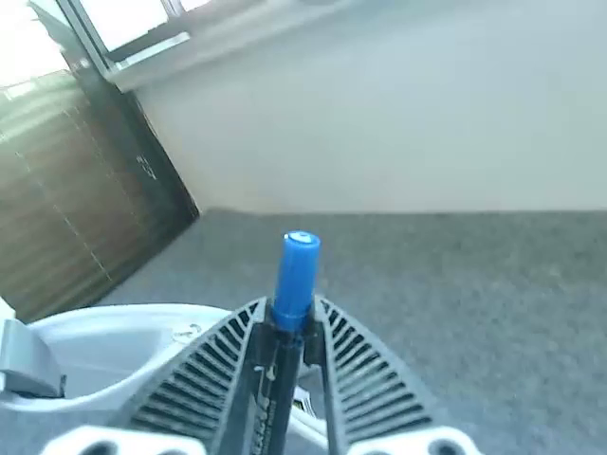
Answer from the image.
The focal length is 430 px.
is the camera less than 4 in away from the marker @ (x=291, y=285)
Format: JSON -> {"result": false}
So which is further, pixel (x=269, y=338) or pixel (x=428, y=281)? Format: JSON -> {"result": "pixel (x=428, y=281)"}
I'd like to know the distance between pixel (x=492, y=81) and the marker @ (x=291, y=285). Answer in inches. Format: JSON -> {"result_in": 14.7}
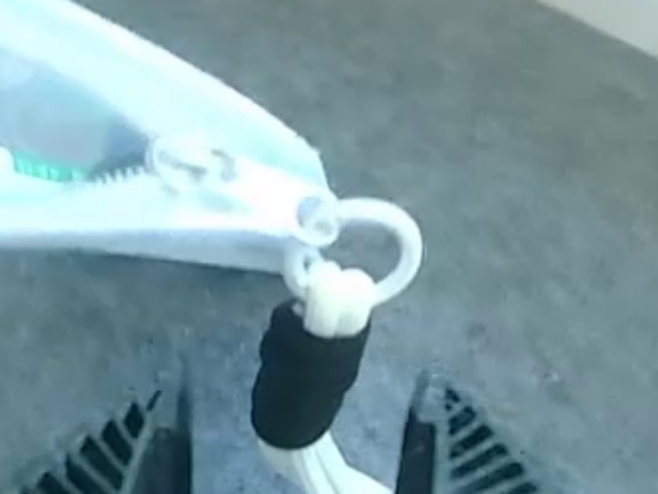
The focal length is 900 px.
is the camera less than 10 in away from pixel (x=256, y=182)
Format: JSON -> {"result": true}
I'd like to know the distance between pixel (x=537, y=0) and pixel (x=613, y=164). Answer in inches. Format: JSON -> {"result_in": 5.6}
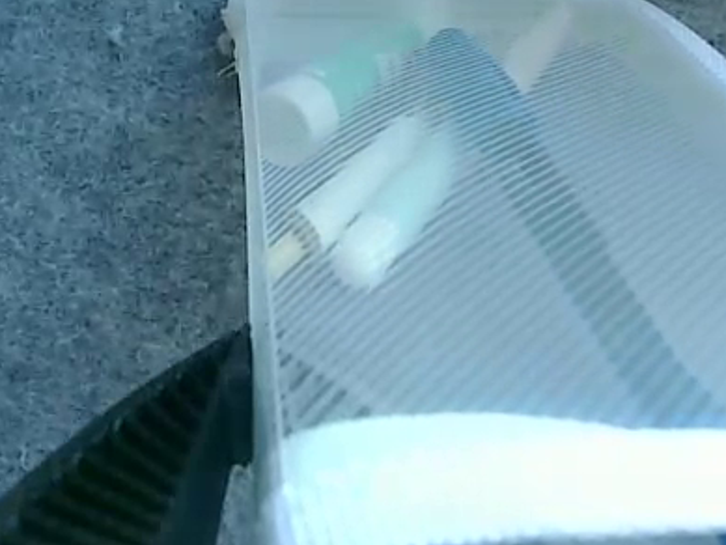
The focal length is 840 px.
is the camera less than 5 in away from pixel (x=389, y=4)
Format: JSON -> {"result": false}
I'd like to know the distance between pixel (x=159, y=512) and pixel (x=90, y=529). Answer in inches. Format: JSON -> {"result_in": 0.3}
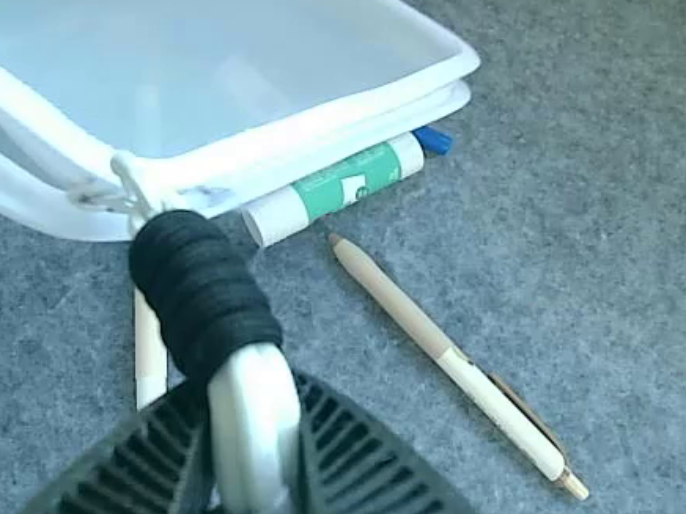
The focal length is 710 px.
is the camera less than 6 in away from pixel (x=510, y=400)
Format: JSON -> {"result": false}
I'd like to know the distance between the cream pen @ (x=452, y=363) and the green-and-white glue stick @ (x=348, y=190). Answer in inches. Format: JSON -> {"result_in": 3.3}
